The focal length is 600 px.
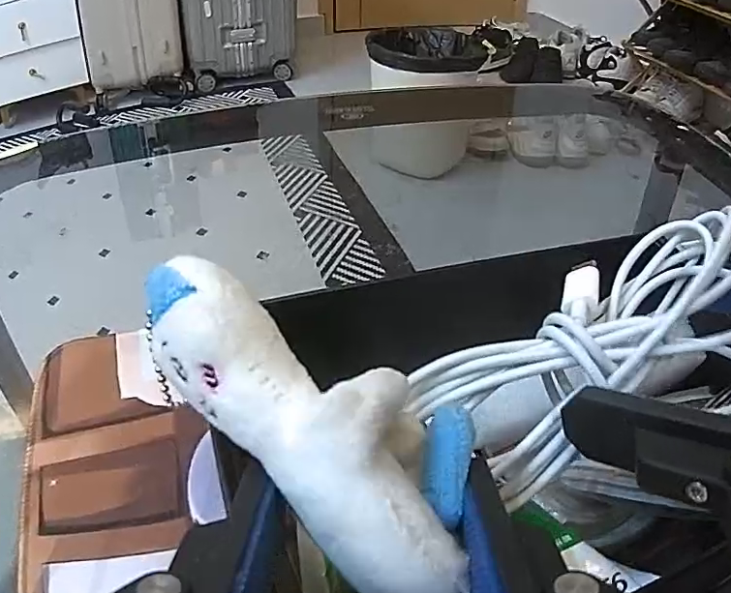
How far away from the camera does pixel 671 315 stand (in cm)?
13.6

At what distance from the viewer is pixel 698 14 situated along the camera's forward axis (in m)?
1.452

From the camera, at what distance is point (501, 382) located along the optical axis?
0.469ft

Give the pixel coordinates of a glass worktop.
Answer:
(178, 220)

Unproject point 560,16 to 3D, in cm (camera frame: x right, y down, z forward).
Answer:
(81.1, -118.3, 221.4)

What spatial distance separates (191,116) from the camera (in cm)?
49.3

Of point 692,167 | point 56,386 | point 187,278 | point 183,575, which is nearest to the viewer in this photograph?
point 183,575

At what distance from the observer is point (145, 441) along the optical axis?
8.68 inches

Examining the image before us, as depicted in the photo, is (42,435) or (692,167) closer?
(42,435)

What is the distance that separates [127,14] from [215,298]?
1.735 m

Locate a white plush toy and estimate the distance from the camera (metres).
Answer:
(315,442), 0.100 metres

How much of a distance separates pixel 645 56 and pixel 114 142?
1.647m

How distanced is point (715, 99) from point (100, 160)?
1.709 meters

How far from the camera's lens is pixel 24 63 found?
146.3cm

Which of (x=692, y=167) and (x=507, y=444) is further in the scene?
(x=692, y=167)

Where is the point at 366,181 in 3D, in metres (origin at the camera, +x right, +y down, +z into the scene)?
(0.001, -0.080, 0.408)

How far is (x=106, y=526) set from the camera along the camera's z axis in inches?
7.47

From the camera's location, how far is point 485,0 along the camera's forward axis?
91.80 inches

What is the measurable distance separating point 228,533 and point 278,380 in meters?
0.031
